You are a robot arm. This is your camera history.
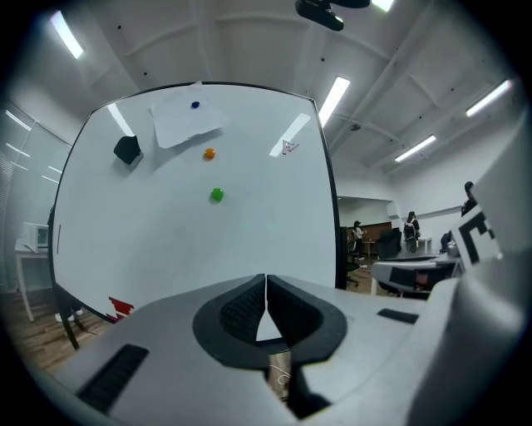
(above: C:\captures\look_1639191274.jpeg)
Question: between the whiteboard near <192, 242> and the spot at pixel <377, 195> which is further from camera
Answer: The spot at pixel <377, 195>.

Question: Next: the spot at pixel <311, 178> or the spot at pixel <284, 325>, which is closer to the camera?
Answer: The spot at pixel <284, 325>.

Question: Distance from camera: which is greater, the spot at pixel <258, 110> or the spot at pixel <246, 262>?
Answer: The spot at pixel <258, 110>.

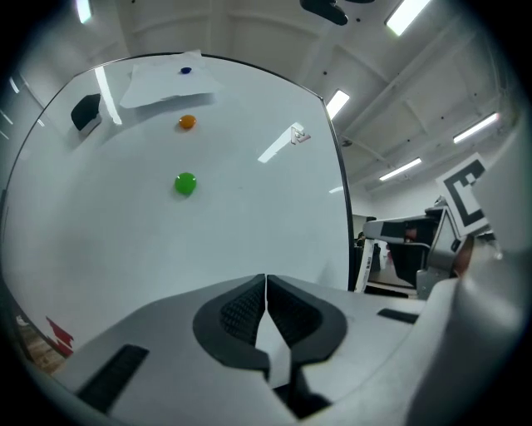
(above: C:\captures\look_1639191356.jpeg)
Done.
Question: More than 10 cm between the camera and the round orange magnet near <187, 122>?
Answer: Yep.

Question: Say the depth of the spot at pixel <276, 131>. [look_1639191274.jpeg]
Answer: Approx. 37.4 cm.

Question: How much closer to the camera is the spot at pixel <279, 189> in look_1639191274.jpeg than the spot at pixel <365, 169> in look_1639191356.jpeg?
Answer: 317.0 cm.

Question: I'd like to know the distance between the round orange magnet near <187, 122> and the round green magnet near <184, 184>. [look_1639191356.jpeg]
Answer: Approx. 11.9 cm.

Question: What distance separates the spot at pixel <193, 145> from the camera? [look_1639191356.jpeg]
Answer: Approx. 17.2 cm.

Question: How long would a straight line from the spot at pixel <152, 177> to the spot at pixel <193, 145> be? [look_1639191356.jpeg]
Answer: Approx. 8.1 cm.

